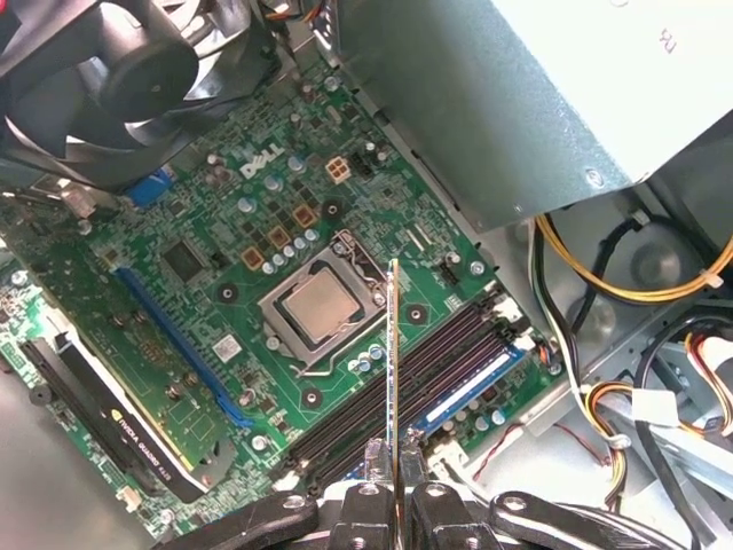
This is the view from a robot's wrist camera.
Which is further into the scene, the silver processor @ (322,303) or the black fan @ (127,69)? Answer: the silver processor
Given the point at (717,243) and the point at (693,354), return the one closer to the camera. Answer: the point at (693,354)
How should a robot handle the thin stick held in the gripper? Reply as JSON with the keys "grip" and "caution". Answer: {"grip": "hold it lightly by its edges, keeping it upright", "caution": "avoid bending it or touching its metal contacts"}
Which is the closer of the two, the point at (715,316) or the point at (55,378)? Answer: the point at (715,316)
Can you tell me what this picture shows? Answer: It shows the inside of an open Dell computer, with a gripper holding a thin circuit board upright over the motherboard.
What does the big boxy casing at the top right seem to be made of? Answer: It seems to be made of sheet metal.
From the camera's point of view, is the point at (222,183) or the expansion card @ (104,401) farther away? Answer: the point at (222,183)
